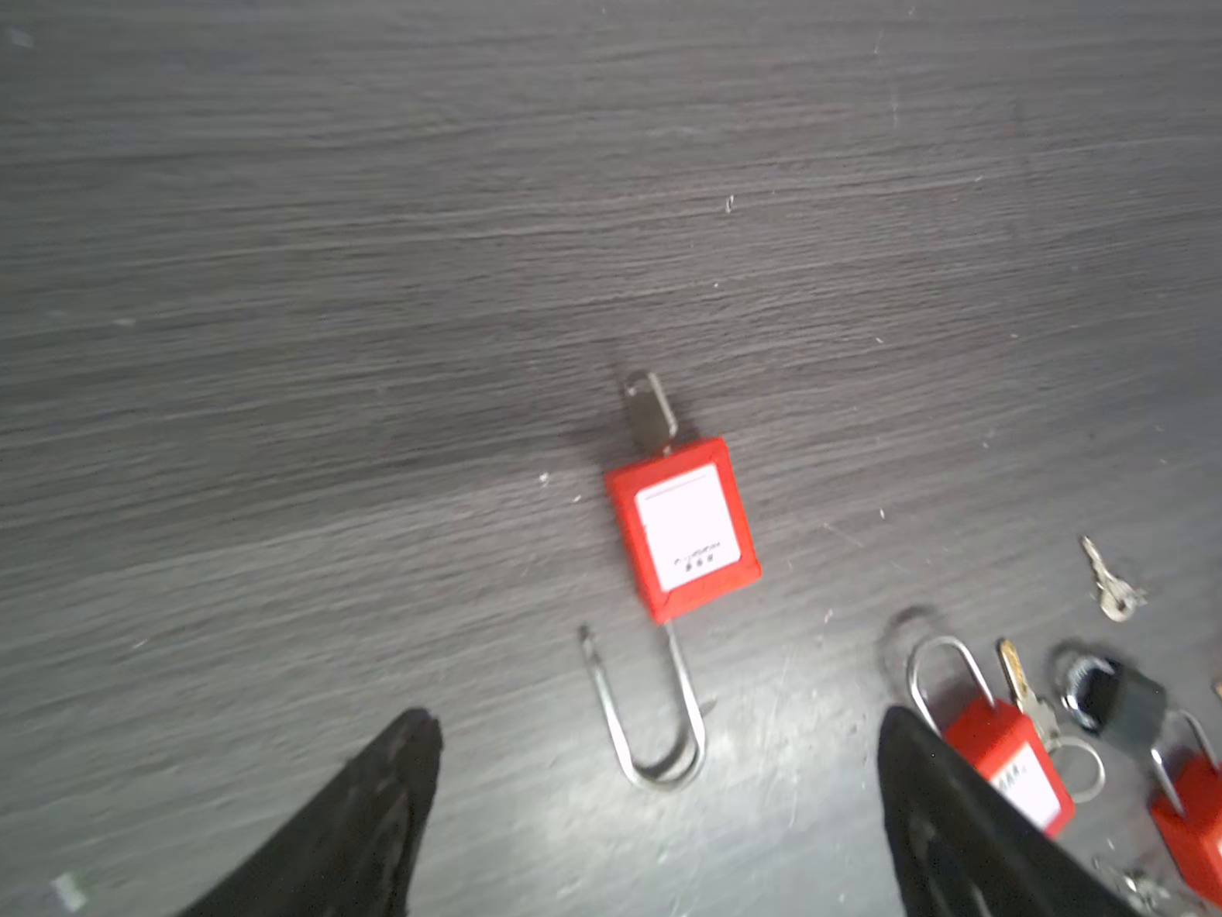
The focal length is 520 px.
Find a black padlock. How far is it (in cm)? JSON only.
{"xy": [1114, 699], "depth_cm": 22.0}
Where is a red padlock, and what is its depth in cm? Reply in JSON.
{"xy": [1213, 815], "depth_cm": 22.1}
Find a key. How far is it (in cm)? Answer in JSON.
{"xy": [1124, 598], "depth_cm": 23.4}
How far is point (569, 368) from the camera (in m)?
0.174
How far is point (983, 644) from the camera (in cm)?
21.6
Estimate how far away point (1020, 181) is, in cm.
22.2
